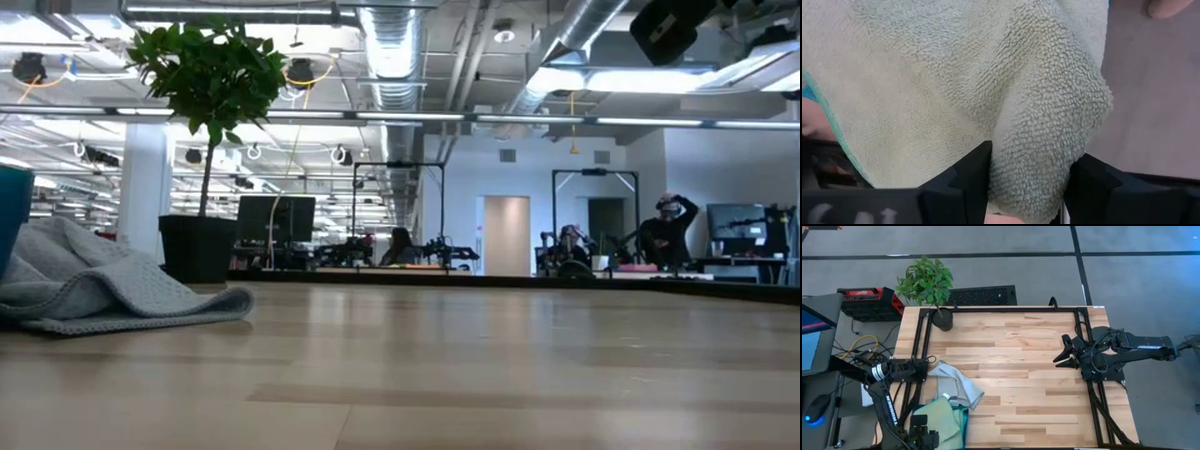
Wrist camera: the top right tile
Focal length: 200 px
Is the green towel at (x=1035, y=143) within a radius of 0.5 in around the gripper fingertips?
No.
